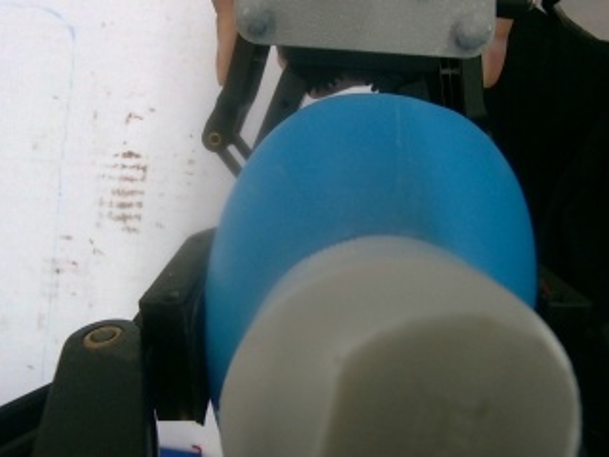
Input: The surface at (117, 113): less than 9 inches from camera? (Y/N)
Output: N
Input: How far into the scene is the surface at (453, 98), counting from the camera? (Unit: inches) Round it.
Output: It's 6 inches away.
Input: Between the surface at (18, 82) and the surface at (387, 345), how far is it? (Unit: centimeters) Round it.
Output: That's roughly 44 centimeters.
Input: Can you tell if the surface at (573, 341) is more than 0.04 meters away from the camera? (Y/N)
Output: Y
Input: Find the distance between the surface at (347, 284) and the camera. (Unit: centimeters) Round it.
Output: The surface at (347, 284) sits about 5 centimeters away.
